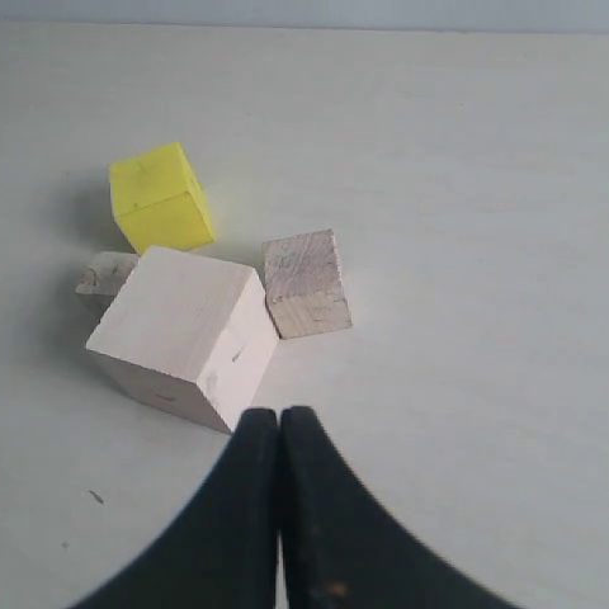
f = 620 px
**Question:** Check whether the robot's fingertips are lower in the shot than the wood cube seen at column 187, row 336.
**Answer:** Yes.

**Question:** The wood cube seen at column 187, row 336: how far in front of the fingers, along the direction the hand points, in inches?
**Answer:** That'd be 9 inches.

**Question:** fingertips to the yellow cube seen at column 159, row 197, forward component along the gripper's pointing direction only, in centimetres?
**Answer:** Approximately 35 centimetres.

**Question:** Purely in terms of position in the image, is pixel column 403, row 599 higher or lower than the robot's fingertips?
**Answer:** Pixel column 403, row 599 is lower in the image.

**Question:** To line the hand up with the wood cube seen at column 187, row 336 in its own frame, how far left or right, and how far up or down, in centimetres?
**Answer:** Go 5 centimetres left and 8 centimetres down.

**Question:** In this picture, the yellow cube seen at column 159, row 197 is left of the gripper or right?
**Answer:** Left, no doubt.

